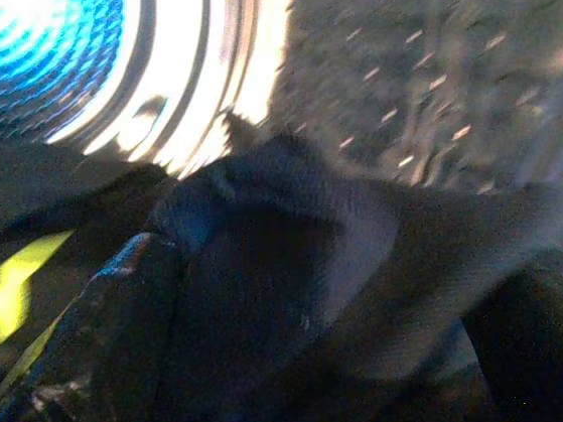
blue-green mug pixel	no blue-green mug in this image
